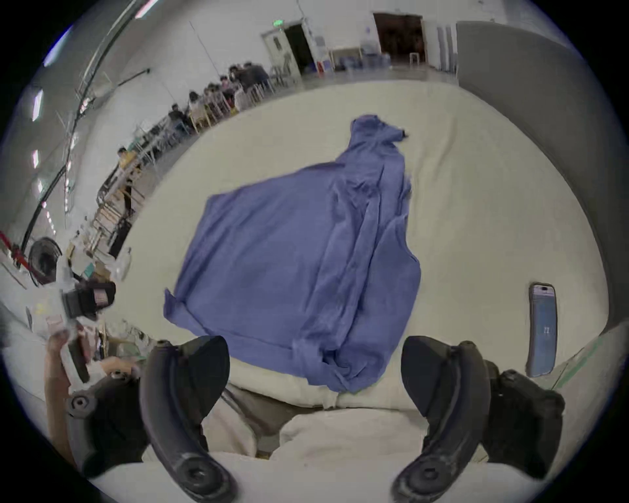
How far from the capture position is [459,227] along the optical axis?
251mm

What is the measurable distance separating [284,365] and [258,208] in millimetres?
323

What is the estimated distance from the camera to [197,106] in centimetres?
317.6

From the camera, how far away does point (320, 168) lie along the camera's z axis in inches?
16.24

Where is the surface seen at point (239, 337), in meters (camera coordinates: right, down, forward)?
(-0.122, 0.140, 0.267)

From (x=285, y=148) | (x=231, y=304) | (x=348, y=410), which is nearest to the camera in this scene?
(x=348, y=410)

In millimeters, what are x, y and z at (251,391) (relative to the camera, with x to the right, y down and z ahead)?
(-99, 220, 227)

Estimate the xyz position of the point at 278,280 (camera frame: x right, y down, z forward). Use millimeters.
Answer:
(-59, 47, 299)

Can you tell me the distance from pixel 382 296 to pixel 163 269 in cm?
55.9

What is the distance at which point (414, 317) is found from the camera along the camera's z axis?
0.703ft

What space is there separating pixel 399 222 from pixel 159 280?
1.978 feet

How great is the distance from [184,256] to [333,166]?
0.44 meters

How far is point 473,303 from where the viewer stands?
0.19m

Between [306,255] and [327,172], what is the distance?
211 millimetres

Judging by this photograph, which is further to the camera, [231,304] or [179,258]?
[179,258]

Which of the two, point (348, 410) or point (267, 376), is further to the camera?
point (267, 376)

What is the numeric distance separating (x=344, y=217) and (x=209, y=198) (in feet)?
1.44

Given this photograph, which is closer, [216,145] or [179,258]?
[179,258]

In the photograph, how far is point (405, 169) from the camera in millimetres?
346

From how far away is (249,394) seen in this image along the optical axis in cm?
22.7

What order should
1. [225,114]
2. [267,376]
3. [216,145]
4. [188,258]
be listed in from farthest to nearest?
1. [225,114]
2. [216,145]
3. [188,258]
4. [267,376]

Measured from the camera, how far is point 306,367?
20.9 cm

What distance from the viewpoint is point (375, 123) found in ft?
1.43
